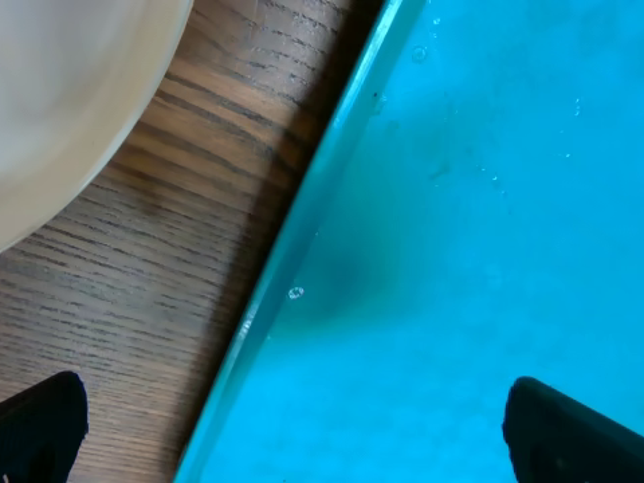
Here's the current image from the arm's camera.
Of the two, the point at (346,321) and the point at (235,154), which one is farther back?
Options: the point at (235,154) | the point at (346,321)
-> the point at (346,321)
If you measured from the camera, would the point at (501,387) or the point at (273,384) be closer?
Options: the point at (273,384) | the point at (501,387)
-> the point at (273,384)
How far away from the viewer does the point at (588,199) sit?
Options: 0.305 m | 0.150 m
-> 0.150 m
